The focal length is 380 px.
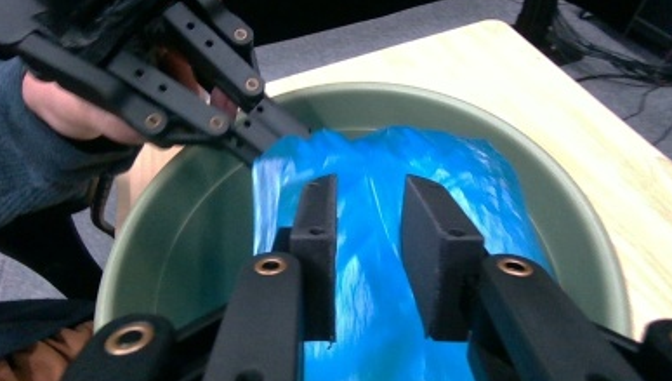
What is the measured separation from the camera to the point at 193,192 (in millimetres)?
213

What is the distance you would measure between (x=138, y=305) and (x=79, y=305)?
441 millimetres

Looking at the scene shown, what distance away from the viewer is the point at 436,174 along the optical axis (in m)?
0.142

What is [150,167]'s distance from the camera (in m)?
0.473

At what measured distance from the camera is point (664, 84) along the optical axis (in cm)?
130.4

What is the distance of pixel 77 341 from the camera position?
1.289ft

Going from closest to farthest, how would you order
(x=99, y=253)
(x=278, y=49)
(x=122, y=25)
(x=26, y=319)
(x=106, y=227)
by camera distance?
(x=122, y=25), (x=106, y=227), (x=26, y=319), (x=99, y=253), (x=278, y=49)

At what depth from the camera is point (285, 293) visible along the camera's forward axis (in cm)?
6.0

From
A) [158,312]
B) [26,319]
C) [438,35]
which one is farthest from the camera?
[438,35]

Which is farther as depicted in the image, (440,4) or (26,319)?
(440,4)

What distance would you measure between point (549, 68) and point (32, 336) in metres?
0.699

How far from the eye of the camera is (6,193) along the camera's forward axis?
0.242 meters

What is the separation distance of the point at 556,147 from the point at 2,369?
1.997 ft

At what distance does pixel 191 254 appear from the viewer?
0.215m

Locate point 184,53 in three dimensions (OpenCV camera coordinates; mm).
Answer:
(-65, -59, 162)

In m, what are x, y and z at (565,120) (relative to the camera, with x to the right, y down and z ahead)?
(0.276, -0.084, 0.455)

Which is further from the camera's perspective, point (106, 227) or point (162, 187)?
point (106, 227)

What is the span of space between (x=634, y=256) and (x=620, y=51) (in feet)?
4.473

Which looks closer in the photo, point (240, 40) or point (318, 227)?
point (318, 227)

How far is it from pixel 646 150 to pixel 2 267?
1538 mm

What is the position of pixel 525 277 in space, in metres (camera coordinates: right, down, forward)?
(0.033, 0.015, 0.066)

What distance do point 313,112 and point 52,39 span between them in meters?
0.129

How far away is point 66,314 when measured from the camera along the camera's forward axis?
1.578 ft
